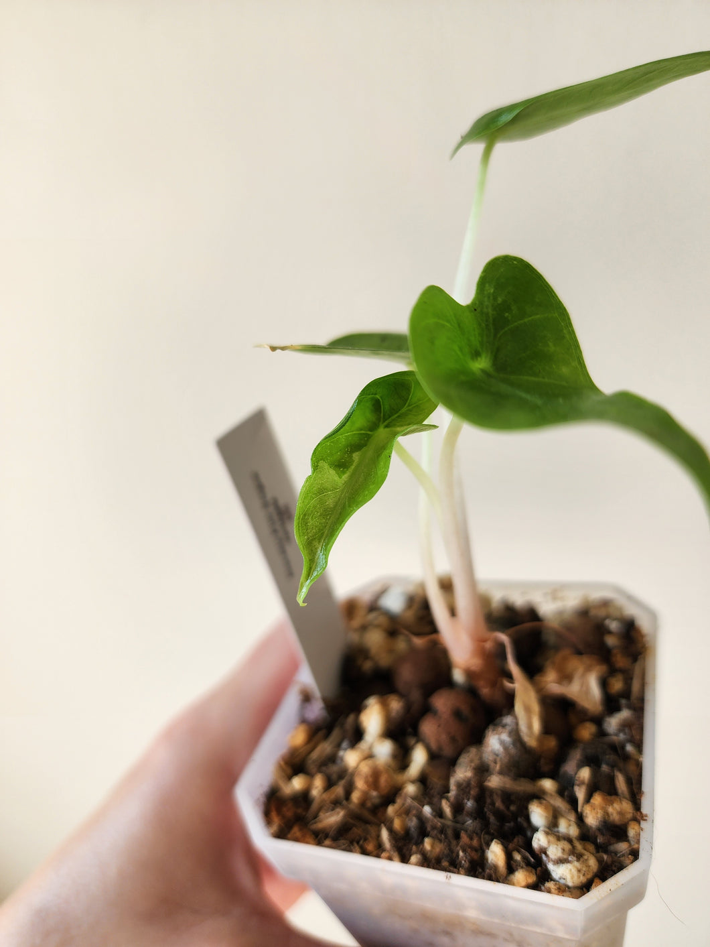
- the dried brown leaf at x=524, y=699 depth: 7.9 in
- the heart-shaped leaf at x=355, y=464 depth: 6.6 in
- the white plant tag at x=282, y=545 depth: 8.8 in
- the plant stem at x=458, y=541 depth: 7.9 in
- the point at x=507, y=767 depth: 7.6 in
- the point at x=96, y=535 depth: 12.7 in
